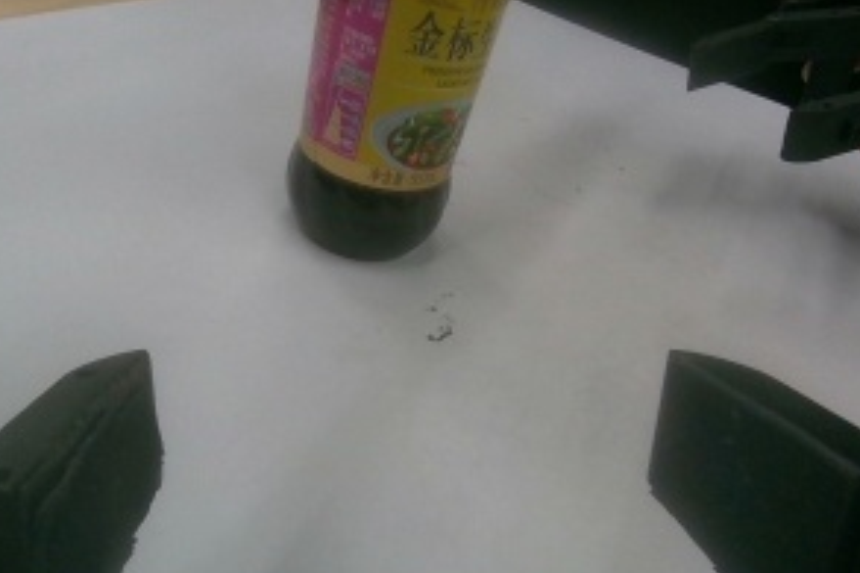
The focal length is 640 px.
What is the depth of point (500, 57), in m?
0.457
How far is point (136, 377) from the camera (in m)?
0.087
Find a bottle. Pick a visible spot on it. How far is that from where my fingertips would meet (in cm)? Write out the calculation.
Where the fingertips would meet: at (401, 383), depth ≈ 11.2 cm
Bottle: at (400, 45), depth ≈ 19.4 cm
Ahead = object depth - fingertip depth = 19.4 - 11.2 = 8.2 cm
Right of the fingertips ≈ 0.8 cm
Down from the fingertips ≈ -9.8 cm
Distance = √(ahead² + right² + down²) = √(8.2² + 0.8² + (-9.8)²) = 12.8 cm
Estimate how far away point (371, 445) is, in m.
0.193
